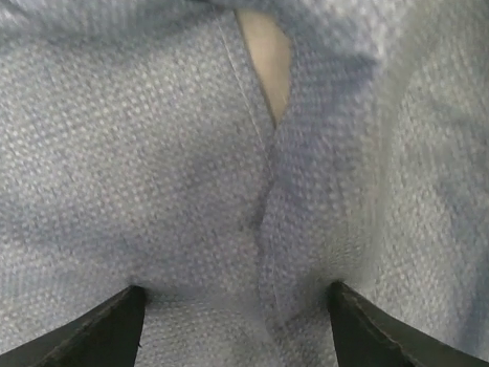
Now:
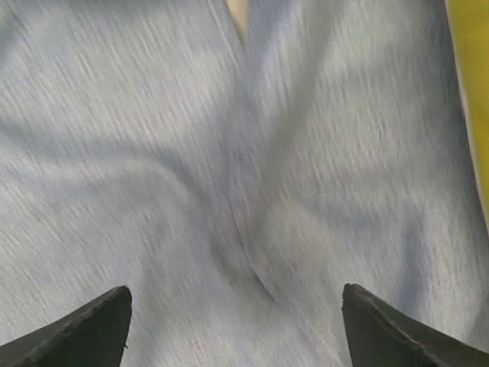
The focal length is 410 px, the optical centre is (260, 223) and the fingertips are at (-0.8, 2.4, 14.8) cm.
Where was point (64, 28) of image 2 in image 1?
[40, 71]
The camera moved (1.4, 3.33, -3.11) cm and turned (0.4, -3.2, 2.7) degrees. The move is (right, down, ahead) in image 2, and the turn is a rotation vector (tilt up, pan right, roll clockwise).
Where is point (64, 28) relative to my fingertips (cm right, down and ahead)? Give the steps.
Same point in image 1: (40, 71)
Lens distortion: small
Corrected for the turn = (40, 71) rotated by (-0.4, 3.2, -2.7) degrees = (63, 88)
Parallax in y = 88 - 28 = 60 px
Pixels from centre = 88 - 223 = -135 px
Depth = (focal length × move down - pixels from centre × move ahead) / parallax = (410 × 3.33 - (-135) × (-3.11)) / 60 = (1365.3 - 419.85) / 60 = 945.45 / 60 = 15.8 cm
Right of the camera ≈ -7.7 cm
Down from the camera ≈ -7.6 cm
From the fingertips = (right, down, depth) - fingertips = (-7.7, -7.6, 15.8) - (-0.8, 2.4, 14.8) = (-6.9, -10.0, 1.0) cm
Between the fingers? no
